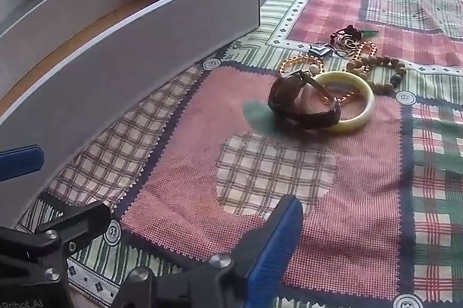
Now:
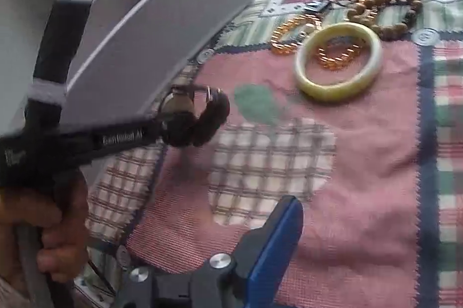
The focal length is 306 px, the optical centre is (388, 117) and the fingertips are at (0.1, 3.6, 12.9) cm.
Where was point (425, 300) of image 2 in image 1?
[403, 285]
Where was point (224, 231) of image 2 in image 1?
[234, 220]
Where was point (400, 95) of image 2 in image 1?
[386, 137]
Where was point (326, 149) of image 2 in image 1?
[328, 167]
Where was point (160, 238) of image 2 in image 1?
[159, 218]
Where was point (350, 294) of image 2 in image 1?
[347, 277]
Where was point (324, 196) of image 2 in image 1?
[328, 202]
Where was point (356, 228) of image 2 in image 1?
[353, 228]
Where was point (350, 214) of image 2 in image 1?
[348, 217]
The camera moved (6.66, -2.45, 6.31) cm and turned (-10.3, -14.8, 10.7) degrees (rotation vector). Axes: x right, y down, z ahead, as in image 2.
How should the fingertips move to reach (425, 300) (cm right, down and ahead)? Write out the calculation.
Match in image 1: (403, 285)
Lens distortion: noticeable, but triangulation still works here
Corrected for the turn = (403, 285) rotated by (10.3, 14.8, -10.7) degrees = (506, 214)
Parallax in y = 214 − 300 = -86 px
Pixels from centre = 214 − 117 = 97 px
Depth = (focal length × move down − pixels from centre × move ahead) / parallax = (306 × (-2.45) − 97 × 6.31) / (-86) = (-749.7 − 612.07) / (-86) = -1361.77 / (-86) = 15.8 cm
Right of the camera ≈ 2.2 cm
Down from the camera ≈ 10.9 cm
Offset = (right, down, depth) − fingertips = (2.2, 10.9, 15.8) − (0.1, 3.6, 12.9) = (2.1, 7.3, 2.9) cm
Is that point where the fingertips would close? no
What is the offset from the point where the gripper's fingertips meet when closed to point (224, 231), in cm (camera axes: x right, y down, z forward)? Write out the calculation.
Match in image 1: (234, 220)
Lens distortion: too large to triangulate
Depth ≈ 18.0 cm
Right of the camera ≈ -11.4 cm
Down from the camera ≈ 8.0 cm
Offset = (right, down, depth) − fingertips = (-11.4, 8.0, 18.0) − (0.1, 3.6, 12.9) = (-11.5, 4.4, 5.1) cm
Is that point where the fingertips would close? no
